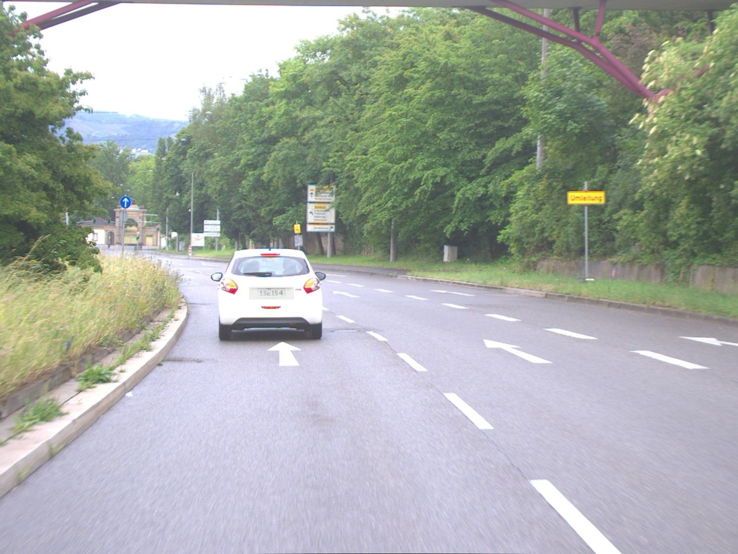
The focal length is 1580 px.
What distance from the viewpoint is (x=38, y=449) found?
35.7ft

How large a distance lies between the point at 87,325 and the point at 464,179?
51896 millimetres

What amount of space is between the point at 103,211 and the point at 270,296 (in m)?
2.88

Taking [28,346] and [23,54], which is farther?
[23,54]

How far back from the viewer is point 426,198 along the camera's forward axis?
2761 inches

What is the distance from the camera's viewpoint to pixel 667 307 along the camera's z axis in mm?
33431

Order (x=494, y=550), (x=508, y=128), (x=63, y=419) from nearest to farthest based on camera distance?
(x=494, y=550), (x=63, y=419), (x=508, y=128)

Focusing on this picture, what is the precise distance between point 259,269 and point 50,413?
40.4ft

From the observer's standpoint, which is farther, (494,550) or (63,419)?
(63,419)

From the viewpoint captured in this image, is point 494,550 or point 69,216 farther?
point 69,216

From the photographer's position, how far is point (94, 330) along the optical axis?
59.0 ft

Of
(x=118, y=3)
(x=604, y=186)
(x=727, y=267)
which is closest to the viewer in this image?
(x=727, y=267)

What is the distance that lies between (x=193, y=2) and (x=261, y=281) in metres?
20.9

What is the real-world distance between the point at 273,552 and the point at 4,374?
16.3 feet

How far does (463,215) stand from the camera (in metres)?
70.3

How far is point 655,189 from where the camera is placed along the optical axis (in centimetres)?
3926

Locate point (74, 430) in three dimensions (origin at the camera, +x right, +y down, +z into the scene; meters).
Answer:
(-2.22, 1.15, 11.96)

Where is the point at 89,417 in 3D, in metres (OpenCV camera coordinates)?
(-2.30, 1.14, 13.00)

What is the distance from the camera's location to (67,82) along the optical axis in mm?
22164

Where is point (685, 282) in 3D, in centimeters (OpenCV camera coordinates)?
(780, 14, 3889)

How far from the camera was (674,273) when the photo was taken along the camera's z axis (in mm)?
40725

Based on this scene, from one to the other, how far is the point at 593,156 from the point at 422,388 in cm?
3267

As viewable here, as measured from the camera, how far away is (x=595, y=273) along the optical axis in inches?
1889
